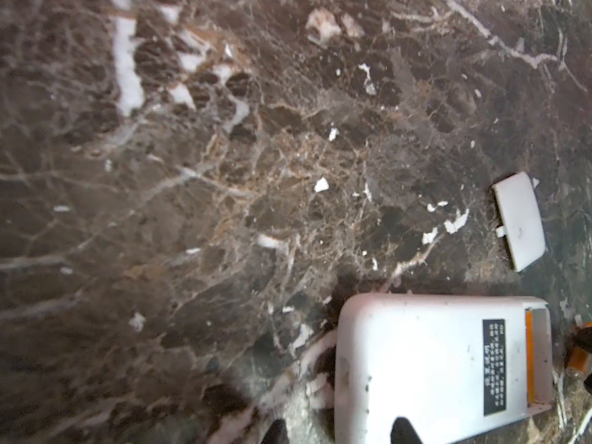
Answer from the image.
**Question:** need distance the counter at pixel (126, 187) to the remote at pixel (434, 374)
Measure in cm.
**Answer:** 11.6 centimetres

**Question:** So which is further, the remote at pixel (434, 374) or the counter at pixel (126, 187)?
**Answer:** the remote

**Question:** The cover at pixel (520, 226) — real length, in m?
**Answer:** 0.050 metres

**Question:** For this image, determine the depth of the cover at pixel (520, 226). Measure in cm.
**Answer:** 19.3 centimetres

